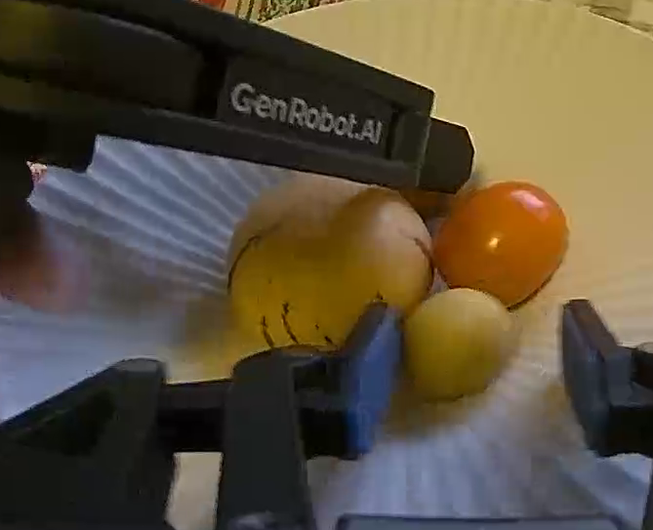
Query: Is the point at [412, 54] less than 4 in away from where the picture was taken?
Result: no
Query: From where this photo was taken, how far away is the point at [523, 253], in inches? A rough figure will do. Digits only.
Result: 7
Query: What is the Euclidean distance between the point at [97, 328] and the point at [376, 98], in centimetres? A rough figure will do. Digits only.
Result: 11
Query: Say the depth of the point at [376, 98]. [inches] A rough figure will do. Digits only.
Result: 5
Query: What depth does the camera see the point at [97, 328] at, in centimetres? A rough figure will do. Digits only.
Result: 19
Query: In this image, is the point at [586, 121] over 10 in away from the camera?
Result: no
